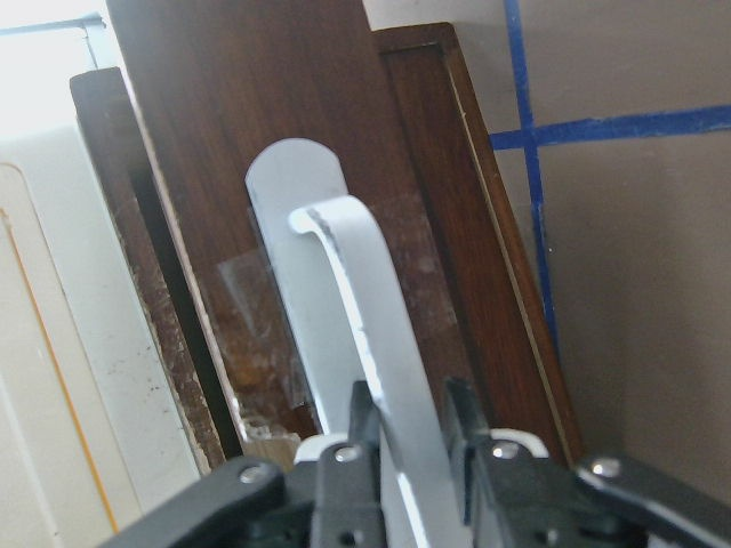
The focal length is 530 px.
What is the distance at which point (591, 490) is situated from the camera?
101 mm

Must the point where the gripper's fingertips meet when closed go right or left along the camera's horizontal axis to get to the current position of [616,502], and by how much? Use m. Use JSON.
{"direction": "right", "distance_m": 0.032}

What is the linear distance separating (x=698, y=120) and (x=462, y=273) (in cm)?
13.4

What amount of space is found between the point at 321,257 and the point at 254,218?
0.081 feet

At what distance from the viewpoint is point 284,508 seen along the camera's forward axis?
0.10 metres

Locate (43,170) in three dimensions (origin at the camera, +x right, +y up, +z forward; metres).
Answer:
(-0.142, 0.044, 0.229)

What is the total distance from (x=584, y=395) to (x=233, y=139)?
0.25 meters

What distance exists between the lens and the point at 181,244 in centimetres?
15.8

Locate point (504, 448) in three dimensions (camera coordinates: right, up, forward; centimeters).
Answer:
(2.7, -3.6, 11.0)

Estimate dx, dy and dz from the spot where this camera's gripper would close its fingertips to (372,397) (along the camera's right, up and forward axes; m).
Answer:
(-0.012, 0.006, -0.021)

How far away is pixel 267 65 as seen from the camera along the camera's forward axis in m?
0.17

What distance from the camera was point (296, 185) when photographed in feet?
0.53

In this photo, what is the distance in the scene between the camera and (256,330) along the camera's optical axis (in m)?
0.16

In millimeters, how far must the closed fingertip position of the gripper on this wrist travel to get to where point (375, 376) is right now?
31

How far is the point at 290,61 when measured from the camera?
169 millimetres

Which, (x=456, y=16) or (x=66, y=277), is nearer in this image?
(x=66, y=277)

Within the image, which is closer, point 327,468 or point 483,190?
point 327,468

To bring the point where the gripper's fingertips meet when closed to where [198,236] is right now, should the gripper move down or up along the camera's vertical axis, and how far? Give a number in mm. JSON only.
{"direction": "up", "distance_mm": 49}

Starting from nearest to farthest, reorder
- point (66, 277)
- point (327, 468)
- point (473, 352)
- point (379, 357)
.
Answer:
point (327, 468)
point (379, 357)
point (66, 277)
point (473, 352)

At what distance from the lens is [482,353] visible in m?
0.30

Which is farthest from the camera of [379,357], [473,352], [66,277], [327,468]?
[473,352]

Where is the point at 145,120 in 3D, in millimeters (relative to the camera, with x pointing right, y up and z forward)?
(-67, 44, 155)

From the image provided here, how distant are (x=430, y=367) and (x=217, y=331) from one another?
7.1cm

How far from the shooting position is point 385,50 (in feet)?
0.95

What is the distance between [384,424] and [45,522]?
0.581 feet

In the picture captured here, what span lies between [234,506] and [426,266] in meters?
0.11

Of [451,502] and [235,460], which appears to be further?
[451,502]
